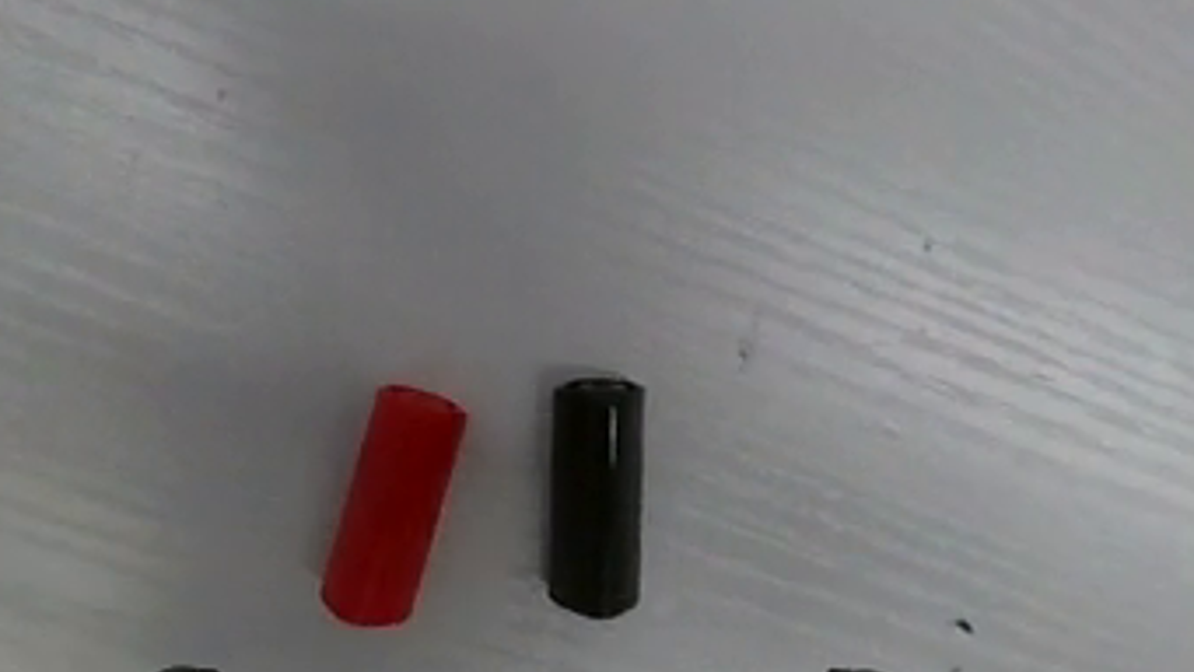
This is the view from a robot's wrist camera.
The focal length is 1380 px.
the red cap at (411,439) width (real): 1.2 cm
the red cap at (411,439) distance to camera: 17.5 cm
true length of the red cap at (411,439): 3.2 cm
